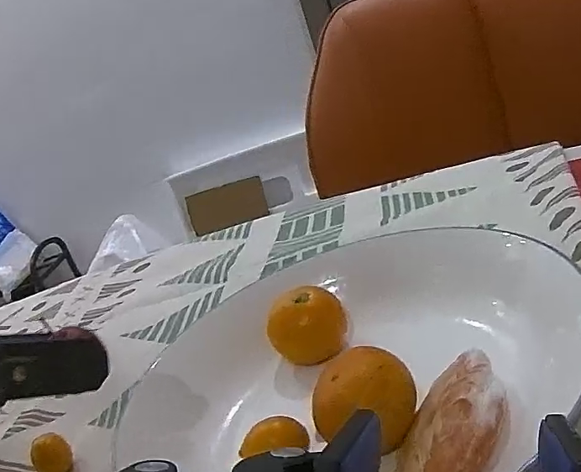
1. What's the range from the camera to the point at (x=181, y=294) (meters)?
0.460
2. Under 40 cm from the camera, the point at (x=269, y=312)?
Yes
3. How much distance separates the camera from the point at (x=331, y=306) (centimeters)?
29.9
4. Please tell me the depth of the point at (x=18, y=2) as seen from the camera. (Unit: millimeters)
1743
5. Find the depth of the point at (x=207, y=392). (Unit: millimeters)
295
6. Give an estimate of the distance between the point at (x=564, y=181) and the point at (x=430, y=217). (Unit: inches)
3.7
